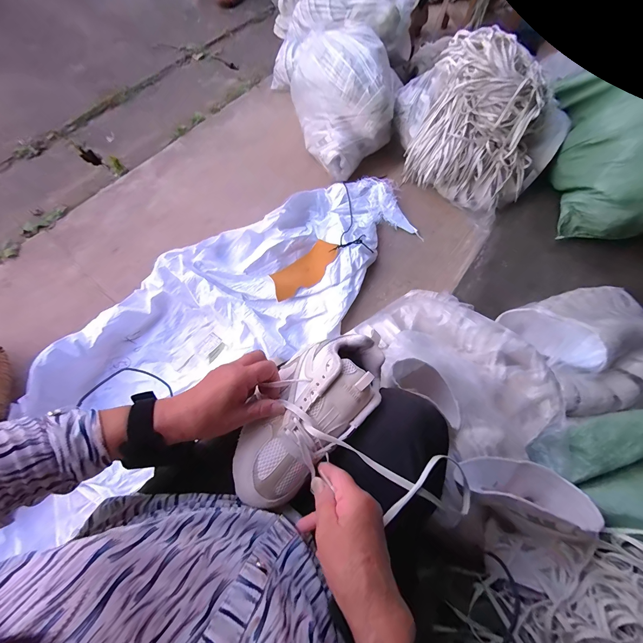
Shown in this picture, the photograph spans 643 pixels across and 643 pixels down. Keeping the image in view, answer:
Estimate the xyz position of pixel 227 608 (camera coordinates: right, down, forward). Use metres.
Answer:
(-0.068, 0.207, 0.220)

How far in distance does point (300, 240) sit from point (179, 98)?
36.86 inches

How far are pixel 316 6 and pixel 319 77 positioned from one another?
39.3 cm

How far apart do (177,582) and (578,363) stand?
0.751 metres

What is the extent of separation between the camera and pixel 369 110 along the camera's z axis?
973 millimetres

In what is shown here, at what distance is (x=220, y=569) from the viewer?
0.786ft

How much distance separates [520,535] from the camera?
51.1 centimetres

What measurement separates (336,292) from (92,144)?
1208 millimetres

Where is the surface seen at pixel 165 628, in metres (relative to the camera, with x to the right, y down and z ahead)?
(-0.096, 0.189, 0.187)

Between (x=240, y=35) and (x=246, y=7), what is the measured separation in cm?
37.7

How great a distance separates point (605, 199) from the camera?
866 mm

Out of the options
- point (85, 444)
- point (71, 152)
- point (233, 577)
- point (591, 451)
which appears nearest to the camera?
point (233, 577)

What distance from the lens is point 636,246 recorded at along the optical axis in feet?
3.140

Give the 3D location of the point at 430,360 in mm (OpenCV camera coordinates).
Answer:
(231, 84, 649)

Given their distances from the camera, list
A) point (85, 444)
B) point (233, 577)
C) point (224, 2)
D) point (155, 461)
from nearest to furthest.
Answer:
point (233, 577), point (85, 444), point (155, 461), point (224, 2)

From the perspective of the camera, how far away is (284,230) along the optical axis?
36.56 inches

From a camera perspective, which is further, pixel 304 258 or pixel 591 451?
pixel 304 258

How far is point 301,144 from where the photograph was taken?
3.809 feet

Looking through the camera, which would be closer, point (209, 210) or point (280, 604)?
point (280, 604)

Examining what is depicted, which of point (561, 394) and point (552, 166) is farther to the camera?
point (552, 166)

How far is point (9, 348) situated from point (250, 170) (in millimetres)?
917

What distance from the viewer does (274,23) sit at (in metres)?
1.625

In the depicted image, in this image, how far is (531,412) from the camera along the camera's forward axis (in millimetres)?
609
